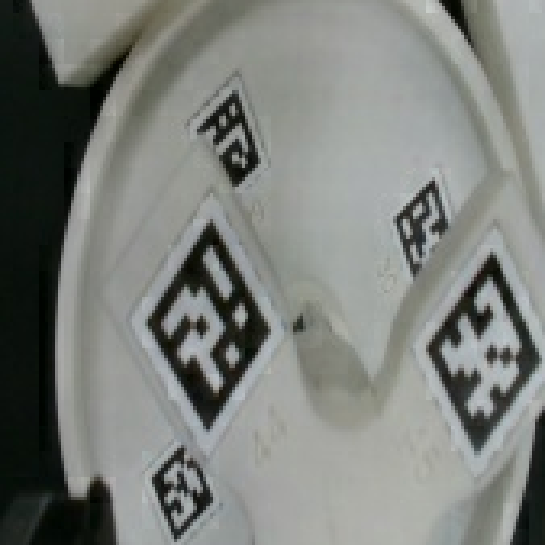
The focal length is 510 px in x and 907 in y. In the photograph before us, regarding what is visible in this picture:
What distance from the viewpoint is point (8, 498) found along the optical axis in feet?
0.777

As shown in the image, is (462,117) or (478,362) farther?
(462,117)

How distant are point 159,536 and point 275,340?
14.0 centimetres

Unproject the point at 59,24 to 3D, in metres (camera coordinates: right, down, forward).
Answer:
(-0.078, -0.051, 0.193)

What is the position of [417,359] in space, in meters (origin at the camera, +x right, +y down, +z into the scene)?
(0.035, 0.012, 0.122)

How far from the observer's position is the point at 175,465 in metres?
0.233

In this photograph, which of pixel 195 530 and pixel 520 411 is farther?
pixel 195 530

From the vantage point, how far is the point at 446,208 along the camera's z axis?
22.3cm

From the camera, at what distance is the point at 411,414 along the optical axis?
121 millimetres

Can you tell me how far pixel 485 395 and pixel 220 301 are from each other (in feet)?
0.219

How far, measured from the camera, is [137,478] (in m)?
0.233

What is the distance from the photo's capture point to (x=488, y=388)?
125 millimetres

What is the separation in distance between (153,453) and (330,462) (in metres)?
0.132

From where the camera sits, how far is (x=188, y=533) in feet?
0.775

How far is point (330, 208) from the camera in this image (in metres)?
0.223

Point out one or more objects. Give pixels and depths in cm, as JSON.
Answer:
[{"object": "disc", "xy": [340, 88], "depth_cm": 21.8}]

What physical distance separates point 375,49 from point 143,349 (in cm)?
13.6

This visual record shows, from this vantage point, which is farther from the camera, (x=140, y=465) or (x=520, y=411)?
(x=140, y=465)
